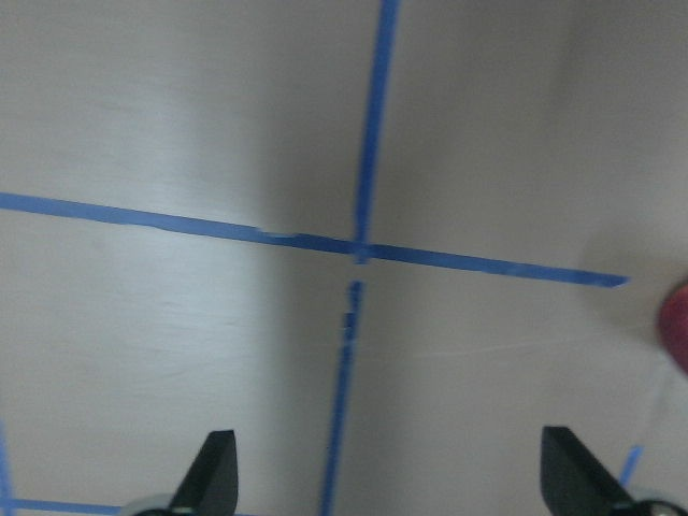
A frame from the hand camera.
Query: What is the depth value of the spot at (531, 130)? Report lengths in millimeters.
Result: The depth is 299 mm.
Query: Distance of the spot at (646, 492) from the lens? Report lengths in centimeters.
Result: It's about 41.5 cm away.
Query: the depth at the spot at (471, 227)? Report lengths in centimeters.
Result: The camera is 31.8 cm from the spot at (471, 227).
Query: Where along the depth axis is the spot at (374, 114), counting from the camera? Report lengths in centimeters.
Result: 28.9 cm.
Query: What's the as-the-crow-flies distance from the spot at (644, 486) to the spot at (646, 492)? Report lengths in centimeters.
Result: About 0.8 cm, straight-line.
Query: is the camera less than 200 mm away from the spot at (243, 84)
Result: no
